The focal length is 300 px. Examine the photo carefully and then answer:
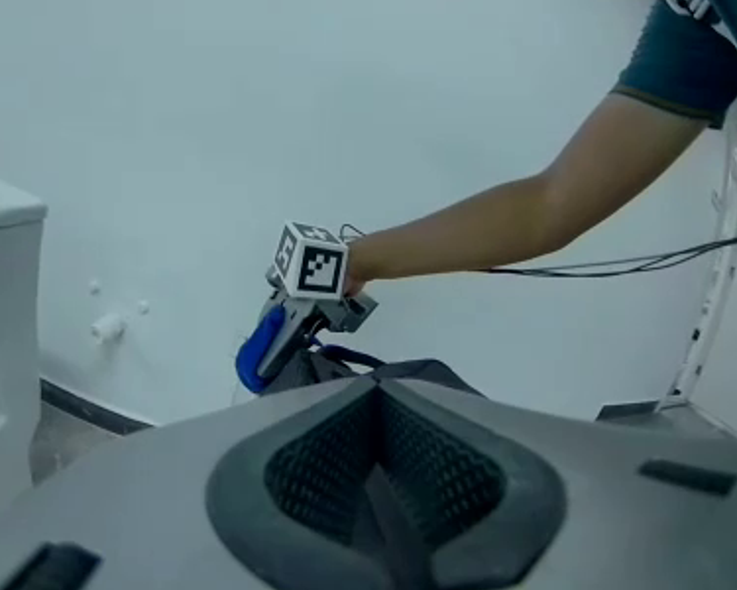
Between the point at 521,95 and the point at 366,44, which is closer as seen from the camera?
the point at 366,44

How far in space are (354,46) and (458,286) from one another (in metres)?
0.733

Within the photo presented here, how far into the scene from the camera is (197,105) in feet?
1.842

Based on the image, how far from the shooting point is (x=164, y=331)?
717 mm

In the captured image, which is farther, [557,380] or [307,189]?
[557,380]

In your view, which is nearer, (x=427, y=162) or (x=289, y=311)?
(x=289, y=311)

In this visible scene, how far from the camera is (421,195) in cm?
75.7

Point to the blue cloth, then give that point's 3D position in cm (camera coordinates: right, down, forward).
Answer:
(260, 345), at (-13.9, 6.8, 38.0)

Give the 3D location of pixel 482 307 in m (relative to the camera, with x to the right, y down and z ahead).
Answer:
(0.360, 0.048, 0.917)

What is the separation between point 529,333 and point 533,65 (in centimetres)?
92.3

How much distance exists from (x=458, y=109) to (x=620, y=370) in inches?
60.46

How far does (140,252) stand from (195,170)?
0.838ft

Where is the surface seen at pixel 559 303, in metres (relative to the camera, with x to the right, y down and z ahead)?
(0.708, 0.055, 1.008)

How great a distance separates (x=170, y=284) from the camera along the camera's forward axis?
0.684 metres

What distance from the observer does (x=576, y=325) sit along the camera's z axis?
107.4 centimetres

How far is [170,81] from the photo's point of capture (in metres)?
0.524

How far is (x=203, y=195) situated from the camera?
2.089 feet

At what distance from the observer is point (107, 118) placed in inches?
20.25
